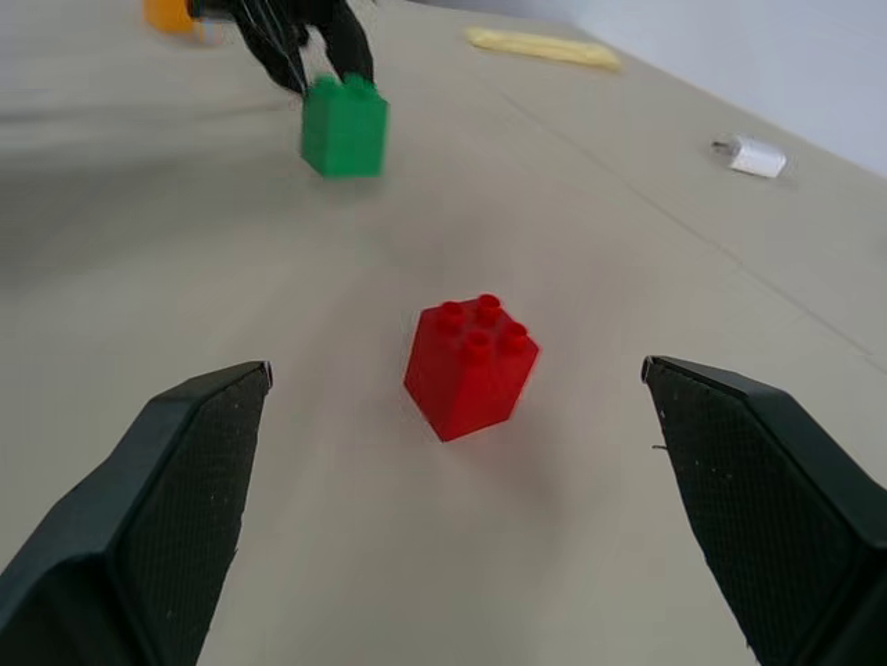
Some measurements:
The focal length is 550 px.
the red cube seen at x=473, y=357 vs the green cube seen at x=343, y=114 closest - the red cube
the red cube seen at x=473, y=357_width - 4.8 centimeters
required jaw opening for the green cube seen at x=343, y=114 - 4.8 centimeters
